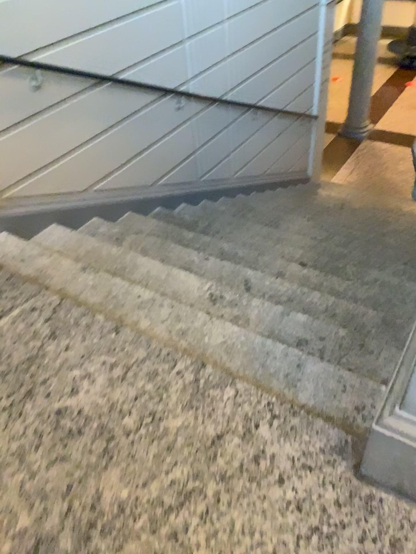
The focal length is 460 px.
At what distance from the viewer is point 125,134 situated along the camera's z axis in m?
3.35

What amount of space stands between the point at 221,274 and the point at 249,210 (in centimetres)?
189

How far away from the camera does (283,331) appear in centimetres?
208

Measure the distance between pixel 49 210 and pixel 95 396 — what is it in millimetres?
1711

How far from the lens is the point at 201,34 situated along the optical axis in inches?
148

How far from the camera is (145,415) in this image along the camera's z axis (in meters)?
1.50

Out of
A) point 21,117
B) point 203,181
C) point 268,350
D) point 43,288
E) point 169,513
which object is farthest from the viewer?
point 203,181

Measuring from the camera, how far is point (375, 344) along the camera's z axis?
209 cm

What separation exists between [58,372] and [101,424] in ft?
0.95

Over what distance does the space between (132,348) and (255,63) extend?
3881 mm

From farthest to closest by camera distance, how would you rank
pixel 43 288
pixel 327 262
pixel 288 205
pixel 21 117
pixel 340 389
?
pixel 288 205 > pixel 327 262 > pixel 21 117 > pixel 43 288 > pixel 340 389

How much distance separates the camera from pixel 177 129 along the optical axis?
12.7ft

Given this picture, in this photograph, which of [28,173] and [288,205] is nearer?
[28,173]

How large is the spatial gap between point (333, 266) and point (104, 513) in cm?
231

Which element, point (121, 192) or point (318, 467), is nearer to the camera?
point (318, 467)

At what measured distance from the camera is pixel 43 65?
259 centimetres

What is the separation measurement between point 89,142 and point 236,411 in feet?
7.32

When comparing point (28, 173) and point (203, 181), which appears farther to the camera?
point (203, 181)

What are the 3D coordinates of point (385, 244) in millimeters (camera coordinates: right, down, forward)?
(1512, -225, 3908)

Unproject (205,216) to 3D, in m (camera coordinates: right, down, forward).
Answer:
(-0.01, -0.46, 3.90)

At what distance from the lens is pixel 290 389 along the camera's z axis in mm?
1684

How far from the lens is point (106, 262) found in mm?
2545

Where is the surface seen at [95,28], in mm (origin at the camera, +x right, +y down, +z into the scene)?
(-681, -1484, 2818)
